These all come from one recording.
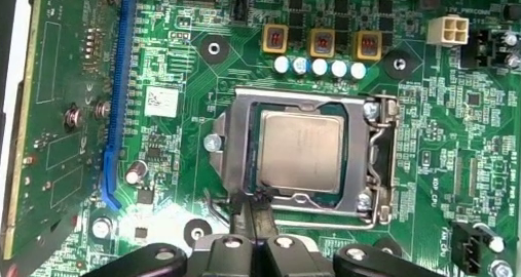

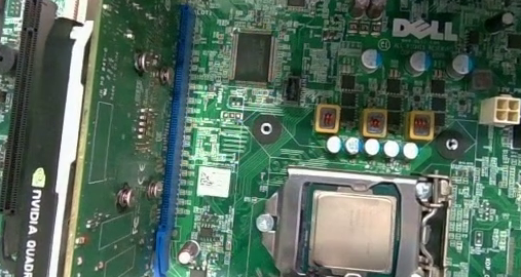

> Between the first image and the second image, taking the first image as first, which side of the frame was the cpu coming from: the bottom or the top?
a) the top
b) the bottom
a) the top
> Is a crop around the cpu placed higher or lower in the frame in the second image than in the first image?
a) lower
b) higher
a) lower
